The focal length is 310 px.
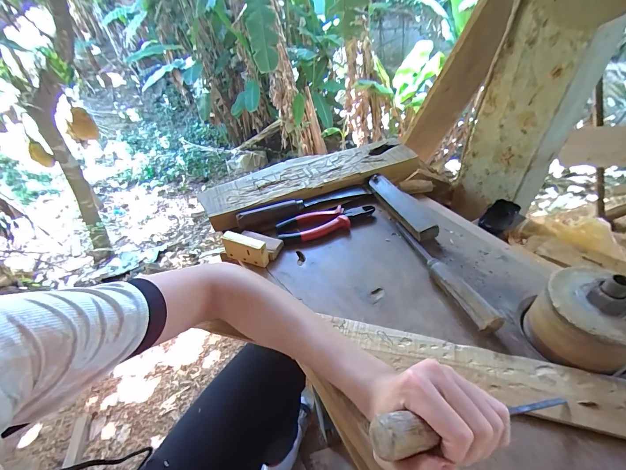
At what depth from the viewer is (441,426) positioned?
0.221m

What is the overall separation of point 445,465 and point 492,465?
125 millimetres

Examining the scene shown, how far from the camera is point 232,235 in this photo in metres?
0.510

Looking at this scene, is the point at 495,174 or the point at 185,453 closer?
the point at 185,453

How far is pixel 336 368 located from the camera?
12.76 inches

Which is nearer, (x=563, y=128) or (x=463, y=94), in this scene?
(x=563, y=128)

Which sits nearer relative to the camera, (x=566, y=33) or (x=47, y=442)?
(x=566, y=33)

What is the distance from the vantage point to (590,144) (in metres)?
1.478

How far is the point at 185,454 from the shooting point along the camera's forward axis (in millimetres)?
469

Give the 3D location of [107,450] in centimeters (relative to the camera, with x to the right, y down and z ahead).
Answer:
(-67.6, 71.0, 100.6)

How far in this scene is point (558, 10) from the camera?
1.600 ft

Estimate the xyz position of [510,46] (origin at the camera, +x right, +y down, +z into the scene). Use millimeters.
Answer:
(370, -354, 573)

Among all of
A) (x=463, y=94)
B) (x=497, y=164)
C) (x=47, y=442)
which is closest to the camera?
(x=497, y=164)

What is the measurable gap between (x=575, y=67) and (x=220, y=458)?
34.63 inches

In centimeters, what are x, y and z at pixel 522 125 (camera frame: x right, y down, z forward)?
(42.5, -22.1, 61.9)

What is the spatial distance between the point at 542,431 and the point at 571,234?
0.422 metres

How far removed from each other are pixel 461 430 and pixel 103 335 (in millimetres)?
312

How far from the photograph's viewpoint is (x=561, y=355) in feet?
1.157

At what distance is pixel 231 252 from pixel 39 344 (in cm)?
29.4

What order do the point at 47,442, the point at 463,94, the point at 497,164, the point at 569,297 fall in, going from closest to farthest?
1. the point at 569,297
2. the point at 497,164
3. the point at 463,94
4. the point at 47,442

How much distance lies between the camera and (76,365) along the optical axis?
275 mm

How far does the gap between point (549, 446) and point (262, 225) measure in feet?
1.600

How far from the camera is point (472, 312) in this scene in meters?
0.391
